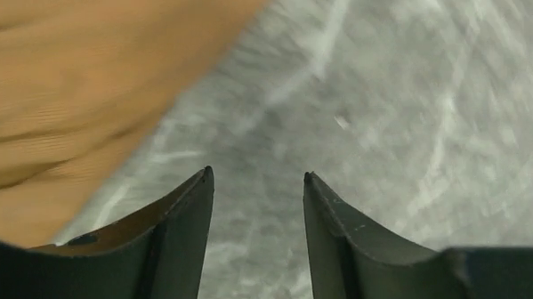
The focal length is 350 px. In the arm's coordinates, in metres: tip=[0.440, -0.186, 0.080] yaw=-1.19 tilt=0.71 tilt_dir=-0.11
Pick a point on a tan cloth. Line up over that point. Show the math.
Tan cloth: at (111, 12)
Going straight down, the gripper lands at: (222, 139)
Error right in the image ~ -0.054 m
Error up in the image ~ 0.070 m
Image right, in the arm's axes = (cos(yaw), sin(yaw)) = (cos(-1.19), sin(-1.19)) = (0.372, -0.928)
Image up, in the arm's axes = (-sin(yaw), cos(yaw)) = (0.928, 0.372)
Move = error right * image right + error up * image up = -0.054 * (0.372, -0.928) + 0.070 * (0.928, 0.372) = (0.045, 0.076) m
New position = tip + move = (0.440, -0.186) + (0.045, 0.076) = (0.485, -0.110) m
Distance to move = sqrt(0.045**2 + 0.076**2) = 0.088 m
Lined up already (within 0.02 m)? 0.088 >= 0.02, so no
